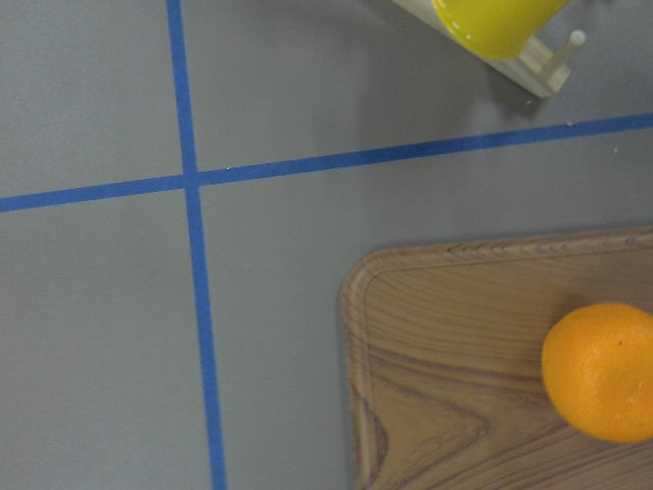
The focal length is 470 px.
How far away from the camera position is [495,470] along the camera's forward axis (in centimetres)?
29.9

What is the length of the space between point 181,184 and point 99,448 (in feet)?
0.616

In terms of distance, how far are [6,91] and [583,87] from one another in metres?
0.413

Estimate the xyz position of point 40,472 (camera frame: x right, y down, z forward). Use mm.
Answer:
(-194, 152, 318)

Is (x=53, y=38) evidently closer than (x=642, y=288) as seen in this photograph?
No

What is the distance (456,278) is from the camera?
1.013ft

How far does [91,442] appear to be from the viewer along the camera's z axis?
31.9 centimetres

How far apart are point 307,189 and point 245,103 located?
7.6cm

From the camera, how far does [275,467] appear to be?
31.4 centimetres

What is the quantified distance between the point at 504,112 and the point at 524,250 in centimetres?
9.9

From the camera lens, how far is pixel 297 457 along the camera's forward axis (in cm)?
31.5

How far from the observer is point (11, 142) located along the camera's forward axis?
0.339 metres

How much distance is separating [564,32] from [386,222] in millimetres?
186

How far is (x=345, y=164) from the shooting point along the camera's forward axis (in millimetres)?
331

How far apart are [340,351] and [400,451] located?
7.3 cm

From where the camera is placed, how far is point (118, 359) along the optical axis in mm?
324

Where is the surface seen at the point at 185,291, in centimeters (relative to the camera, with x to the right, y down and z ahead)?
(-9.7, 3.1, 32.7)

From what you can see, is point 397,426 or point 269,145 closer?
point 397,426

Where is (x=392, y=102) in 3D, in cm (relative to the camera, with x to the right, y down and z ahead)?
(4.6, -10.2, 33.3)

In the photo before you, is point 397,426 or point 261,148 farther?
point 261,148

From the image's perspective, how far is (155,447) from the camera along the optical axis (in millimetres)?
318
